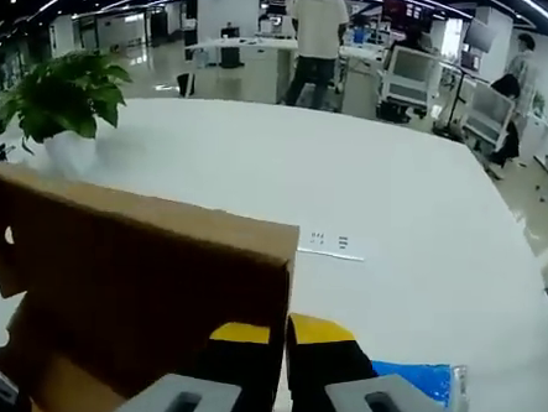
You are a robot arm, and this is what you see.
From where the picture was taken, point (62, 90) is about 37.9 centimeters away.
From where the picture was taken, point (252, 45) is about 258.4 centimeters away.
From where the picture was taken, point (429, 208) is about 48.1 centimeters away.
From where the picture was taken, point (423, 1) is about 379.8 centimeters away.
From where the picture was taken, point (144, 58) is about 472.9 centimeters away.
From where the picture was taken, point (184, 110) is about 82.6 centimeters away.
